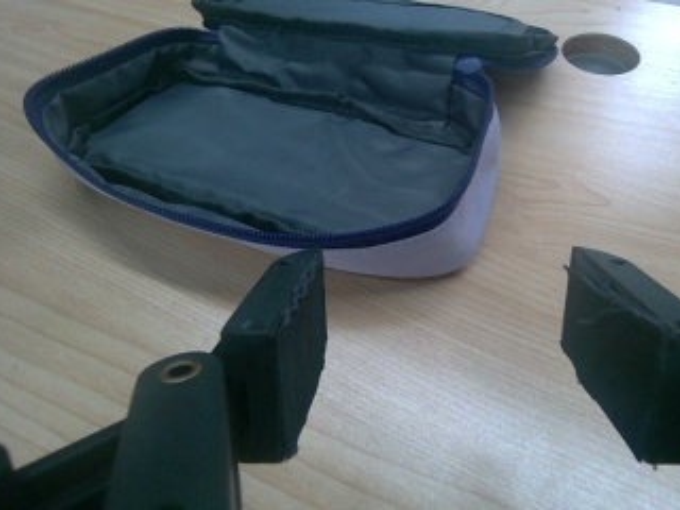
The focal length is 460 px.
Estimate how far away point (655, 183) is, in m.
0.232
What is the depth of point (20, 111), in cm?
28.0
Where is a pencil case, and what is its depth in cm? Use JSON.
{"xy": [290, 126], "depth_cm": 25.4}
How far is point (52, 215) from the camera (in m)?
0.229
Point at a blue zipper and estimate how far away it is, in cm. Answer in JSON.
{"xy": [103, 62], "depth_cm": 23.4}
